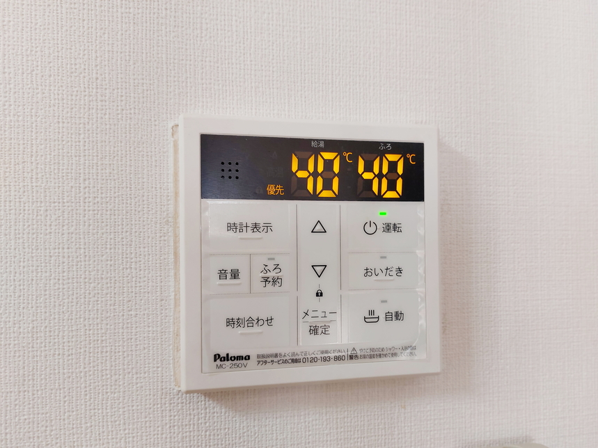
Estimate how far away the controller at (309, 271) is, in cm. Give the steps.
Opposite edges: (309, 122), (309, 381)
True size ≈ 12.3 cm
Apparent size = 381 − 122 = 259 px
Focal length ≈ 460 px
Depth = focal length × true size / apparent size = 460 × 12.3 / 259 = 21.8 cm
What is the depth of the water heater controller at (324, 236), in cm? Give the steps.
Opposite edges: (307, 122), (307, 381)
True size ≈ 12.4 cm
Apparent size = 381 − 122 = 259 px
Depth = focal length × true size / apparent size = 460 × 12.4 / 259 = 22.0 cm
